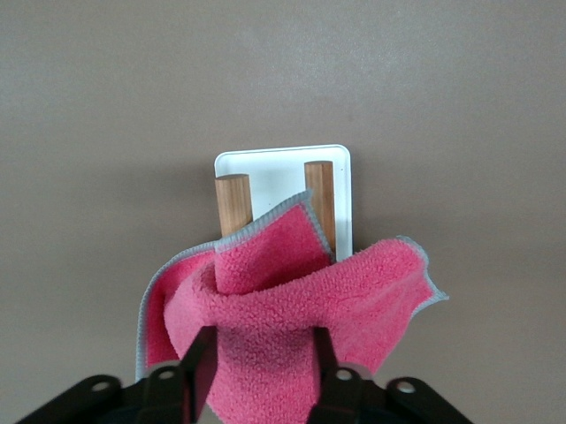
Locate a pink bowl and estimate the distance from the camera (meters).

can't see any pink bowl

